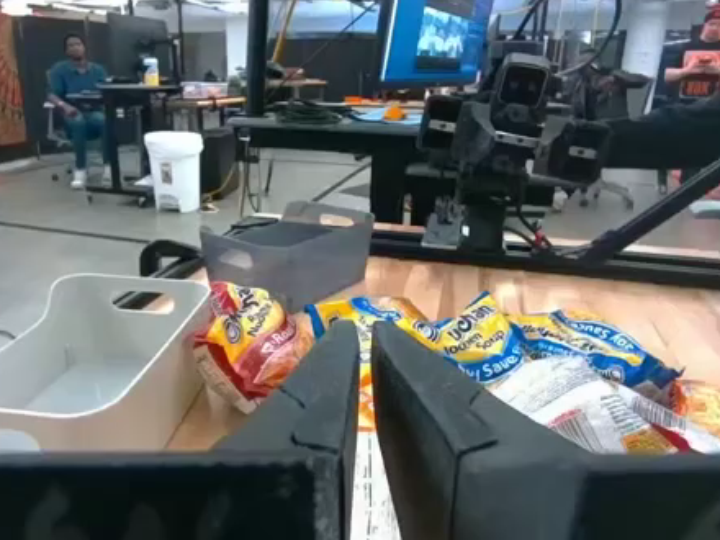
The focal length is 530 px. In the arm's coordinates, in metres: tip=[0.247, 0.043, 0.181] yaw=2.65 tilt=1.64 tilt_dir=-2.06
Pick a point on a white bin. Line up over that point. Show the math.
White bin: pixel (89, 385)
Spot straight below the gripper: below the image
Gap right in the image ≈ -0.202 m
Gap up in the image ≈ 0.297 m
Image right, in the arm's axes = (cos(yaw), sin(yaw)) = (cos(2.65), sin(2.65)) = (-0.882, 0.472)
Image up, in the arm's axes = (-sin(yaw), cos(yaw)) = (-0.472, -0.882)
Move = gap right × image right + gap up × image up = -0.202 × (-0.882, 0.472) + 0.297 × (-0.472, -0.882) = (0.038, -0.357) m
Goal = tip + move = (0.247, 0.043) + (0.038, -0.357) = (0.285, -0.314) m
Length of the move = √(0.038² + (-0.357)²) = 0.359 m
Lined up already (within 0.02 m)? 0.359 ≥ 0.02, so no
